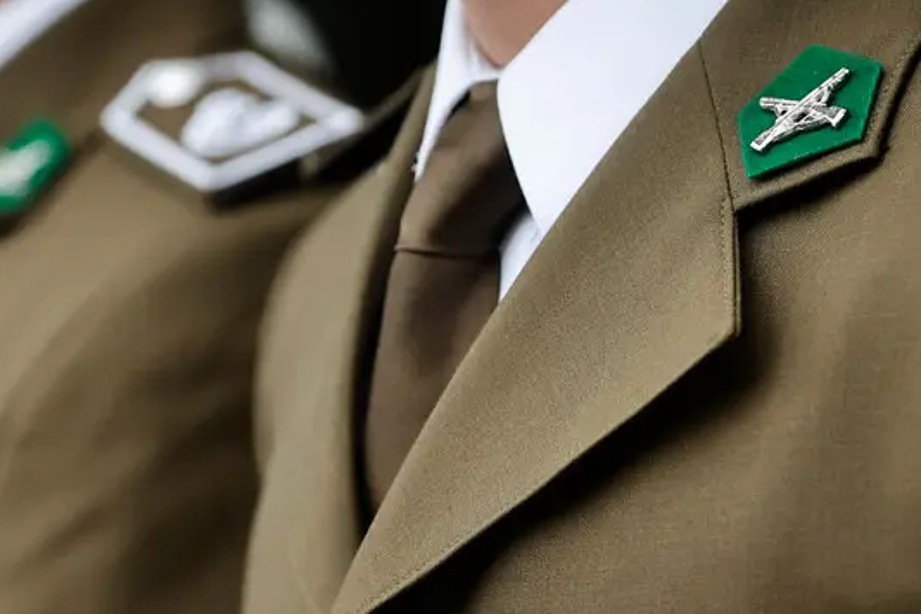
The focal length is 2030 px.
Q1. Before I go further, how long is the silver crossed rifles insignia at pixel [802, 113]? A rough figure will do.
A1. 3 centimetres

Q2. how long is the green collar patch at pixel [809, 111]
A rough figure will do.
A2. 4 centimetres

Q3. What would the tie knot measure tip to tip? A rough figure will do.
A3. 5 centimetres

Q4. Please tell me whether the silver crossed rifles insignia at pixel [802, 113] or the brown necktie is farther from the camera.
A4. the brown necktie

Q5. Find the distance between the green collar patch at pixel [809, 111] and the camera. A rough figure will do.
A5. 47 centimetres

Q6. how far apart the brown necktie at pixel [438, 281] and the green collar patch at pixel [809, 111]
A rough figure will do.
A6. 12 centimetres

Q7. distance camera the tie knot
A rough figure will do.
A7. 54 centimetres

